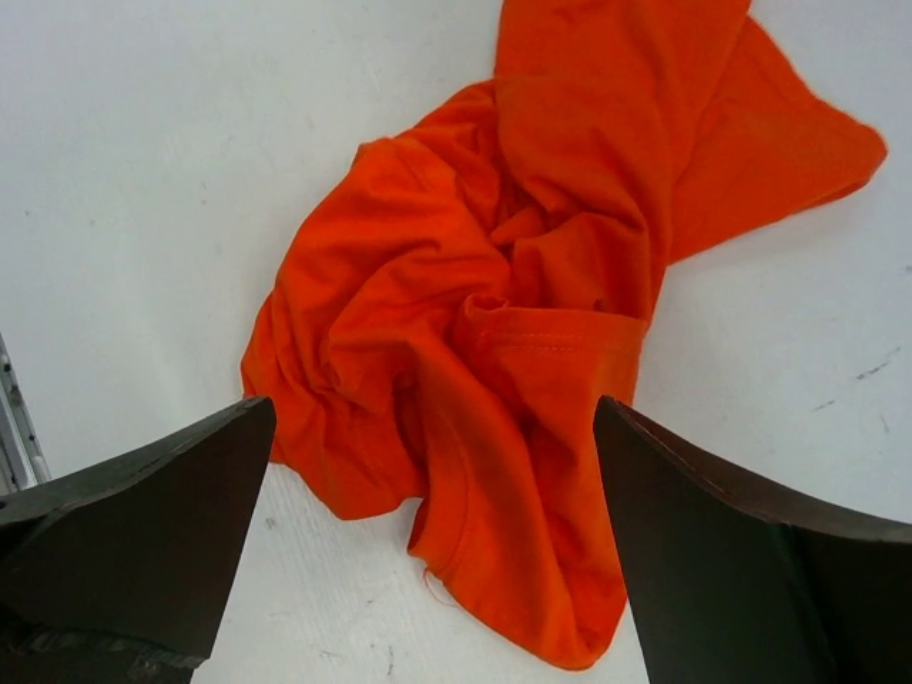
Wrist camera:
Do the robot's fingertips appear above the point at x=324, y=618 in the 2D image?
yes
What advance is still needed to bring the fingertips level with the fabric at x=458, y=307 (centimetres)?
11.5
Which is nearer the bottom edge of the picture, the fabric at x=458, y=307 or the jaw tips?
the jaw tips
